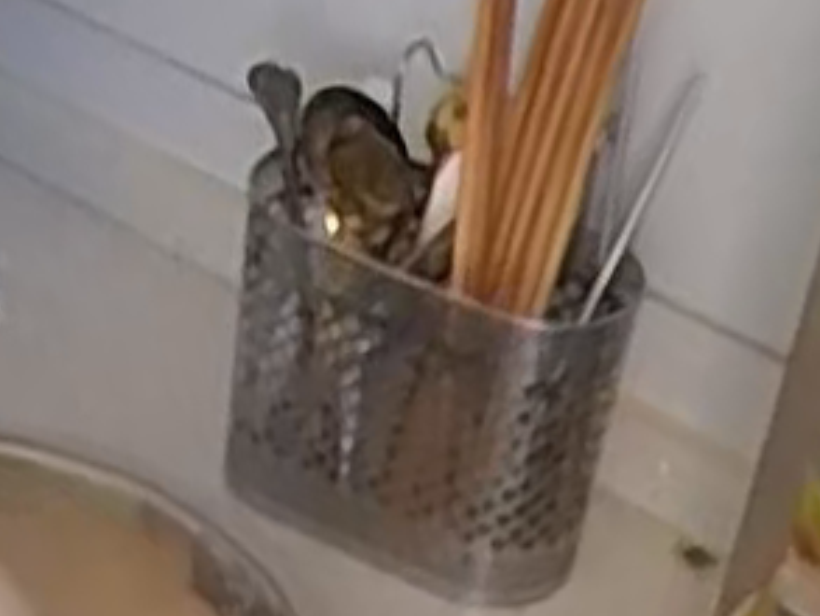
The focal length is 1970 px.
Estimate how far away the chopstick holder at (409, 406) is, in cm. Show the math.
Endpoints: (235, 337), (604, 446)
Physical span ~ 14.9 cm
Span in the image = sqrt((604 - 235)**2 + (446 - 337)**2) = 385 px
Depth = focal length * physical span / span in the image = 1970 * 14.9 / 385 = 76.2 cm
